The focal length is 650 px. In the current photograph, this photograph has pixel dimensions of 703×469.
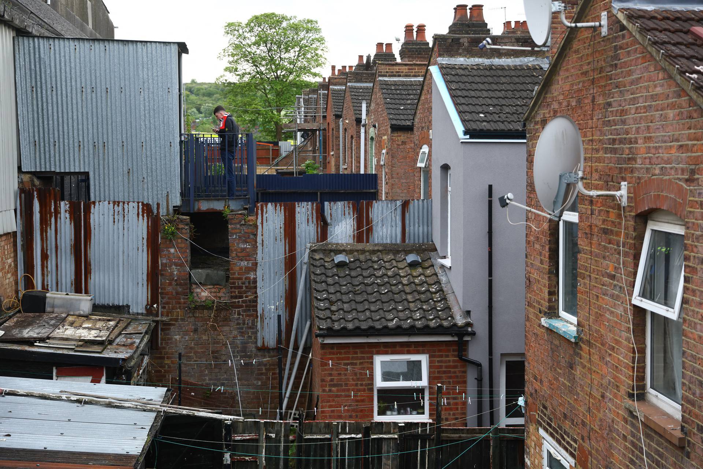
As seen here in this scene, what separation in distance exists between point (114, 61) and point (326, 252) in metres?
5.40

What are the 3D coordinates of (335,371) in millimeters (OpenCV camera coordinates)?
(-233, 2053, 9656)

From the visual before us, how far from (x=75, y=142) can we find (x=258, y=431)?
6.61 m

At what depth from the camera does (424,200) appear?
461 inches

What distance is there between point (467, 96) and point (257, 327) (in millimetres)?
5413

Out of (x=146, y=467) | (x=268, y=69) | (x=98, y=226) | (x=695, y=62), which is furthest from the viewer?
(x=268, y=69)

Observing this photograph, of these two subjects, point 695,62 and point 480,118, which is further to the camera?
point 480,118

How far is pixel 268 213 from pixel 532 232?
579 cm

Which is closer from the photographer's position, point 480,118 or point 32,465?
point 32,465

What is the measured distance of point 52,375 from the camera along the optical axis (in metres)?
9.07

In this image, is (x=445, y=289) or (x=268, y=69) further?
(x=268, y=69)

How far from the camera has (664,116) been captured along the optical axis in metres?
4.48

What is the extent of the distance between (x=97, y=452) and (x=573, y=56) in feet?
19.7

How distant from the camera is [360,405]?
972 centimetres

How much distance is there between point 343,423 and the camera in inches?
344

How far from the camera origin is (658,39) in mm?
4555

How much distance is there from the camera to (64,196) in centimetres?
1402

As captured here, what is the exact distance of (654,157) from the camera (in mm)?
4586

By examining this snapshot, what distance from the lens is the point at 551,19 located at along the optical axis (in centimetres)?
572

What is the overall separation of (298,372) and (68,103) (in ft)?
21.3

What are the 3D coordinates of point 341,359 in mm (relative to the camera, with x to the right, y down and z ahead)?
(-151, 1883, 9688)

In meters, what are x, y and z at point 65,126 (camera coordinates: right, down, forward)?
(-5.26, -1.98, 11.87)

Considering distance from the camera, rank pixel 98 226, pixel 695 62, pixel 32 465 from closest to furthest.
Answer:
pixel 695 62 < pixel 32 465 < pixel 98 226
